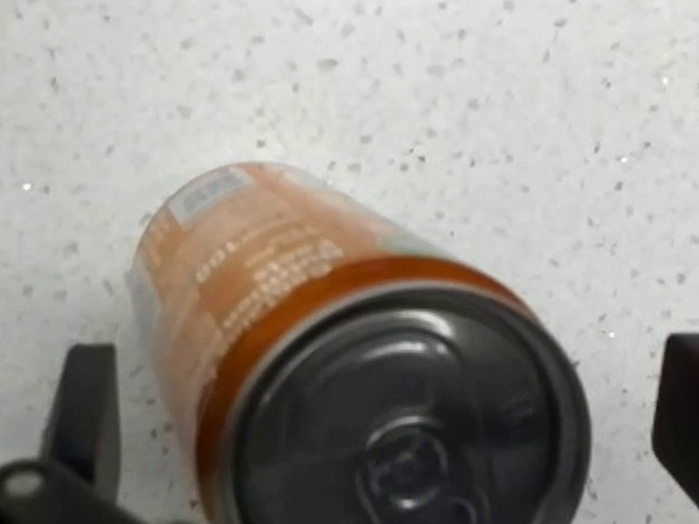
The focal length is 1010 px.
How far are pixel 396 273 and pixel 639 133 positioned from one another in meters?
0.155

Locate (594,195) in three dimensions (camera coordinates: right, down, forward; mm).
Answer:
(66, -18, 290)

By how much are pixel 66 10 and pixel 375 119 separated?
0.271 feet

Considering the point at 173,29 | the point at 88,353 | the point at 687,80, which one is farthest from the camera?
the point at 687,80

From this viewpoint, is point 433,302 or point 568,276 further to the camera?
point 568,276

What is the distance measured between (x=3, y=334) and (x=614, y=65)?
17.4 cm

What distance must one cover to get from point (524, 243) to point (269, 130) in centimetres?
8.0

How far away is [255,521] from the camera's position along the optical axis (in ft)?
0.498

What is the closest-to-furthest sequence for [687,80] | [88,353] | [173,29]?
[88,353], [173,29], [687,80]

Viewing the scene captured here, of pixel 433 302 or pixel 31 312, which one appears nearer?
pixel 433 302

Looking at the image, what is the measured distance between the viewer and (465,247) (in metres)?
0.282

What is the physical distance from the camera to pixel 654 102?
0.945 feet

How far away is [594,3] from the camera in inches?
10.81

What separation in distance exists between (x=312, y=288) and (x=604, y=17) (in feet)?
0.512

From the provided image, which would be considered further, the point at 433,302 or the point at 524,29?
the point at 524,29

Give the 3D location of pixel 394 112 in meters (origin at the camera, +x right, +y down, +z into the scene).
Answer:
(0.011, -0.038, 0.265)

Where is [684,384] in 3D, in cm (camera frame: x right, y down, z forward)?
(5.0, 1.9, 16.2)

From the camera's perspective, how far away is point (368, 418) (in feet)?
0.509

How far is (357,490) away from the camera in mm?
156

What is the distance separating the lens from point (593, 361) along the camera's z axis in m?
0.303

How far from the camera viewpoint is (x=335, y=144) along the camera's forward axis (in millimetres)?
262

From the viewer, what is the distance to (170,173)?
248 millimetres

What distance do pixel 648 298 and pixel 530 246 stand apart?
0.042 m
